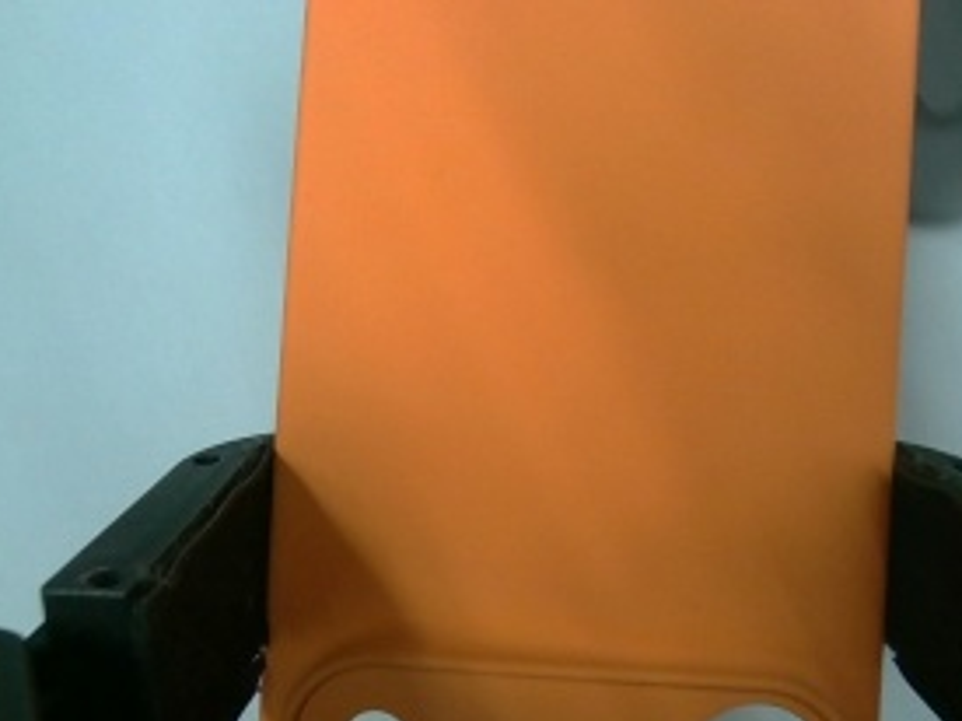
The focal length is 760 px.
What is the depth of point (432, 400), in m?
0.08
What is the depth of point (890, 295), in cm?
8.0
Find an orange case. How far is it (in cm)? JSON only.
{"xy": [585, 432], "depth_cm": 7.9}
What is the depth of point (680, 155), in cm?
7.9
